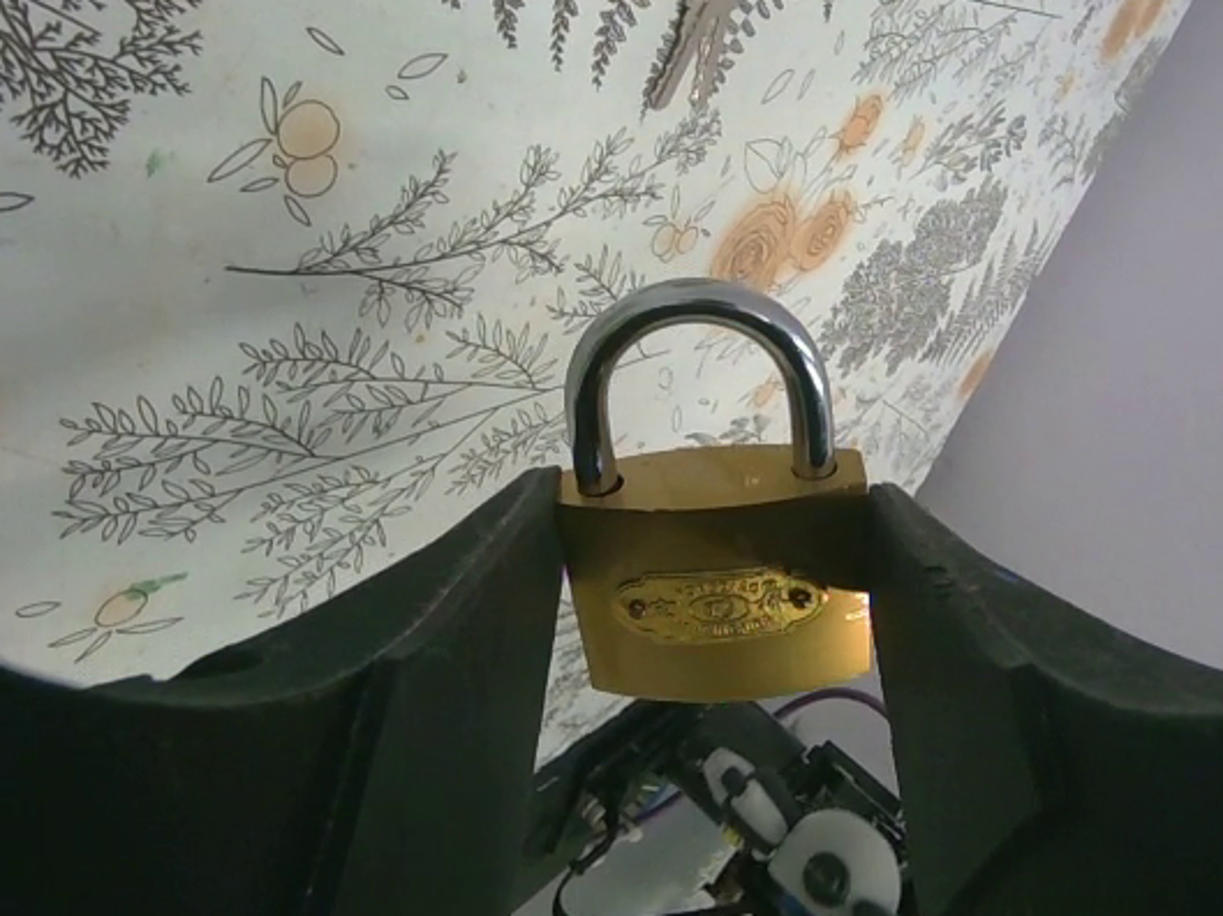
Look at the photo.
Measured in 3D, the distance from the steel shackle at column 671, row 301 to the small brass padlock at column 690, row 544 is 0.04 metres.
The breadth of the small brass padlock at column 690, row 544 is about 0.05 metres.
